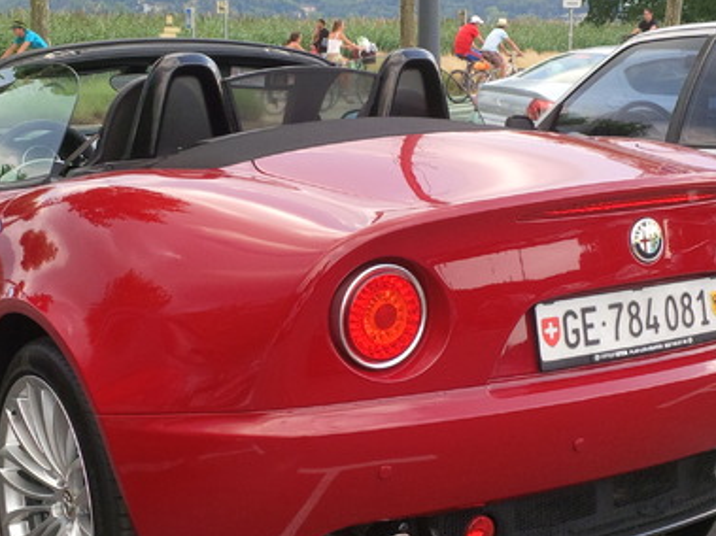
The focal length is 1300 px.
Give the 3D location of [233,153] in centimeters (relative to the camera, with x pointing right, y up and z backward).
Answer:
(-29, 27, -305)

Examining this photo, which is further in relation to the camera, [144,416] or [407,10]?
[407,10]

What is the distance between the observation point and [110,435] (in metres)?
2.48

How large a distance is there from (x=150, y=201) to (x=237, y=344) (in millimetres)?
501

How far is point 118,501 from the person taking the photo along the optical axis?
8.29ft

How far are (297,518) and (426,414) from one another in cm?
30

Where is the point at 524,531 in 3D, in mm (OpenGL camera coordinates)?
(332, -527, -2601)

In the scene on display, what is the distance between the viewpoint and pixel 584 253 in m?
2.59

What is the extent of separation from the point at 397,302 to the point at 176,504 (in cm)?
56

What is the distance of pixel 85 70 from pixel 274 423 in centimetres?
206

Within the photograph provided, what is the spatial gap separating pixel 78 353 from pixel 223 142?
795 millimetres

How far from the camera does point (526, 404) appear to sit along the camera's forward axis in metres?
2.46

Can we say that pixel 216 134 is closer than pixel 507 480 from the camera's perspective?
No

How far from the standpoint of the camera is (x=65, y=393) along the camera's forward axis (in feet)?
8.66

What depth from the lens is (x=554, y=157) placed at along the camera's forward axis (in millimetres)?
2958

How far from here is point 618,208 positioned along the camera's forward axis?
8.71 ft

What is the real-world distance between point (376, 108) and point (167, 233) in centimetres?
129

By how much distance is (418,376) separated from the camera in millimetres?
2404

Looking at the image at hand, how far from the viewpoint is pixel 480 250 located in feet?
8.14

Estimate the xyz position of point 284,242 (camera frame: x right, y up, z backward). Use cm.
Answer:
(-14, 5, -242)

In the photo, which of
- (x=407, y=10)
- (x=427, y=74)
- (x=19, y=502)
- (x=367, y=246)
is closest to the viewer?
(x=367, y=246)

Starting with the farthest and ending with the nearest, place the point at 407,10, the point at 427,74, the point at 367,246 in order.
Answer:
the point at 407,10
the point at 427,74
the point at 367,246

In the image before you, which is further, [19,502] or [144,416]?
[19,502]
